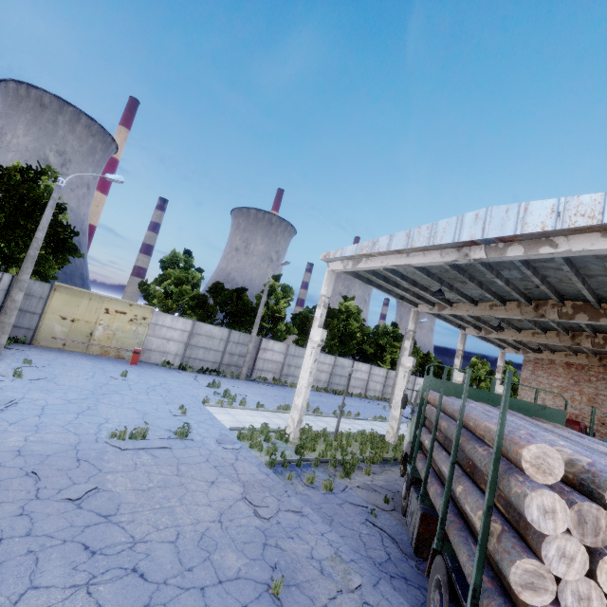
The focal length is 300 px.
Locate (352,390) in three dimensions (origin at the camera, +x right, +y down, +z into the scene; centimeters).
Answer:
(544, 967, 3381)

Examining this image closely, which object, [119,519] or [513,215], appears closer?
[119,519]

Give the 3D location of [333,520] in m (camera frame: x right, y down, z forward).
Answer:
(0.74, 5.36, 7.51)

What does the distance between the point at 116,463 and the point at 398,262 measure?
407 inches

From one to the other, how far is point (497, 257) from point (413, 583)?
7.85m

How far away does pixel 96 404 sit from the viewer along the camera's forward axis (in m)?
11.2

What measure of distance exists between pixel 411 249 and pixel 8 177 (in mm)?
19368

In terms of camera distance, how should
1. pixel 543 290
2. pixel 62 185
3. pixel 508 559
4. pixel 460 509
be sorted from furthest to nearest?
pixel 62 185, pixel 543 290, pixel 460 509, pixel 508 559

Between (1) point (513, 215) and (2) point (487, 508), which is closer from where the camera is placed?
(2) point (487, 508)

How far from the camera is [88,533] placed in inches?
203

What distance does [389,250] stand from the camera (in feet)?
35.9

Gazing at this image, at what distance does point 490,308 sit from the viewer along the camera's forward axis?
14.7 meters

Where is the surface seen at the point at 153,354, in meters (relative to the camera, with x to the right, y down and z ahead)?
(-10.80, 3.64, 21.80)

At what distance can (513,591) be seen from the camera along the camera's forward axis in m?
2.77

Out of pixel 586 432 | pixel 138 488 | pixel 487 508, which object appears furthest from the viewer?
pixel 586 432

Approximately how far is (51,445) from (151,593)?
17.3 feet

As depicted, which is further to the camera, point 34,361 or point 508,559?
point 34,361

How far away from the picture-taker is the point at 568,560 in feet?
8.08

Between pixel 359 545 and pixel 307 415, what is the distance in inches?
454

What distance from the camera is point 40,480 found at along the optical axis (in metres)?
6.14

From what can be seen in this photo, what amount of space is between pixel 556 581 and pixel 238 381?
22.7 m

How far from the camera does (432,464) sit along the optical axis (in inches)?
251

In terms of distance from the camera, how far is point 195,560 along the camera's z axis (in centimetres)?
517
